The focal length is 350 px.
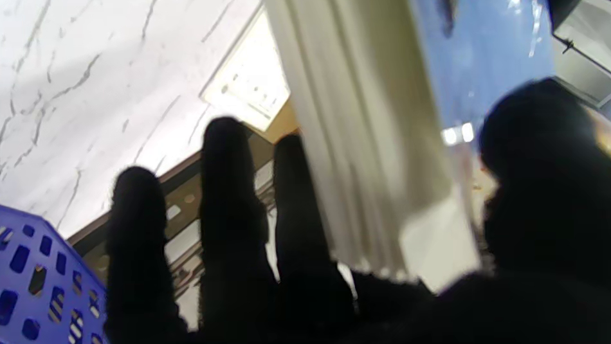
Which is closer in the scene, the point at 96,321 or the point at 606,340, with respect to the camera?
the point at 606,340

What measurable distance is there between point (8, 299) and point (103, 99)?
0.567 ft

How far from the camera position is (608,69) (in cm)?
221.9

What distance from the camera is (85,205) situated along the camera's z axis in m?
0.353

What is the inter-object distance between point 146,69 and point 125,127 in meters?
0.063

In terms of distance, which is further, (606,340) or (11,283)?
(11,283)

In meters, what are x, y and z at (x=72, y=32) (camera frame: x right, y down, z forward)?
(-0.164, -0.098, 0.238)

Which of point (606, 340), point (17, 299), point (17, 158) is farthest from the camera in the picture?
point (17, 158)

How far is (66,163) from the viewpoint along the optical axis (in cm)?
30.1

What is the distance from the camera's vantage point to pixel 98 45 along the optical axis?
259 millimetres

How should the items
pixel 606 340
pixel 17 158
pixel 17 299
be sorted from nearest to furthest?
pixel 606 340 → pixel 17 299 → pixel 17 158

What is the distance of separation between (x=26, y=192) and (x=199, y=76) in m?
0.195

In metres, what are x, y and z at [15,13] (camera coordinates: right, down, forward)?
(-0.177, -0.097, 0.203)

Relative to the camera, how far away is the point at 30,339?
6.89 inches

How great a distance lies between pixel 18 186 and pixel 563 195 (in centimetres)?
35.5

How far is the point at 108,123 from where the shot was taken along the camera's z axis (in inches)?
12.26

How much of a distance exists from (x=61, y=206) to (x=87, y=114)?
0.106m

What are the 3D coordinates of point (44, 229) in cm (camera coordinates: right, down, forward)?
(-22.6, 5.0, 28.6)

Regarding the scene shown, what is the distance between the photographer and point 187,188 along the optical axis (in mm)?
497

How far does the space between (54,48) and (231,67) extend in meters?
0.196

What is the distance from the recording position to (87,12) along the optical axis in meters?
0.238

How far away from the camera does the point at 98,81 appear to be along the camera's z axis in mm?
277

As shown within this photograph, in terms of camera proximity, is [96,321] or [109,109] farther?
[109,109]
